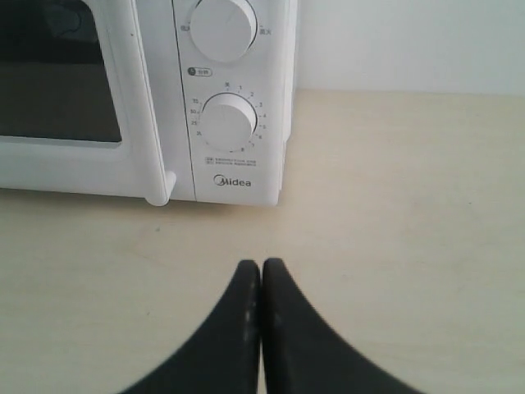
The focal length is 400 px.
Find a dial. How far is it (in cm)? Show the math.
Location: (228, 122)
Edge pixels: (215, 149), (239, 97)
Apparent size = √((239 - 215)² + (149 - 97)²) = 57 px
True size ≈ 4.9 cm
Depth = focal length × true size / apparent size = 400 × 4.9 / 57 = 34.4 cm
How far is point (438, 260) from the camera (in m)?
0.353
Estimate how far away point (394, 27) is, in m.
0.597
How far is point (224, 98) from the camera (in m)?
0.316
